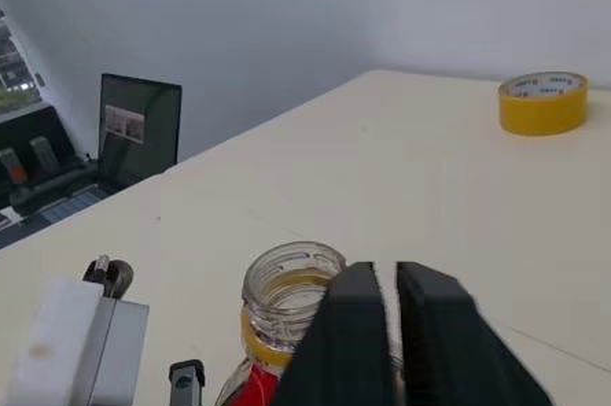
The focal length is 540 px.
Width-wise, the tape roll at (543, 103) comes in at 8.7 centimeters.
